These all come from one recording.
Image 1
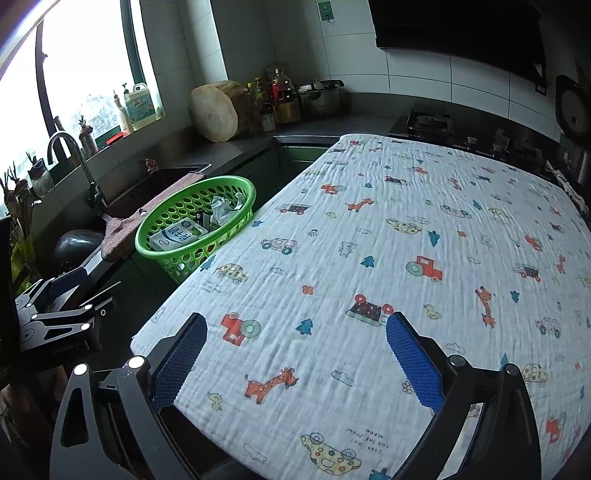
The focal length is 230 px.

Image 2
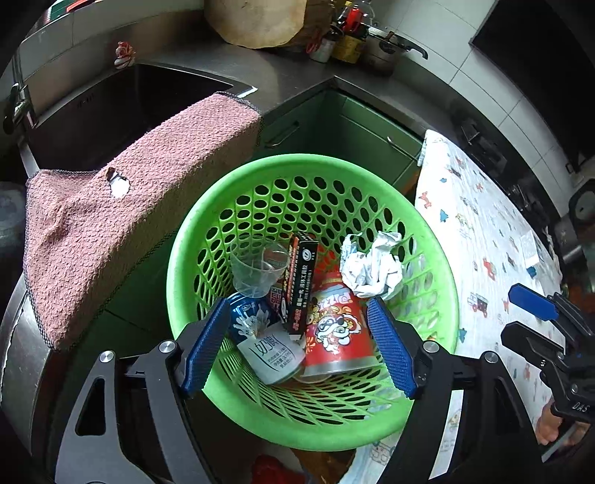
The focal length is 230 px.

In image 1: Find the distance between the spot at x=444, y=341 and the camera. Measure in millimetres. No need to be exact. About 167 millimeters from the camera.
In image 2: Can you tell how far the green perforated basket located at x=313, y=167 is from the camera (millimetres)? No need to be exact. Maybe 236 millimeters.
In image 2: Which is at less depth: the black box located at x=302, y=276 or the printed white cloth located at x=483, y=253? The black box is in front.
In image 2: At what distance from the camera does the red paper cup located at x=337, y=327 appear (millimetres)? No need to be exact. I'd say 218 millimeters.
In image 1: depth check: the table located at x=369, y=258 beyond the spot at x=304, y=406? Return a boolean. True
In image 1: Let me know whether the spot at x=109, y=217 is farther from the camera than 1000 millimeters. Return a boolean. False
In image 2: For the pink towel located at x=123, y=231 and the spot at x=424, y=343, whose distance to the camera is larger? That would be the pink towel located at x=123, y=231.
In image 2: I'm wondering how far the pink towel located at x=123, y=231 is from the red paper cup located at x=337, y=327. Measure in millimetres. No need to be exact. ~225 millimeters
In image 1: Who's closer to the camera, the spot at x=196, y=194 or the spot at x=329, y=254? That would be the spot at x=329, y=254.
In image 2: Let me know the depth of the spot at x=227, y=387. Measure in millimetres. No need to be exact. I'd say 116 millimeters.
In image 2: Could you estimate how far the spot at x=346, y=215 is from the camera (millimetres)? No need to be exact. Estimated at 288 millimeters.
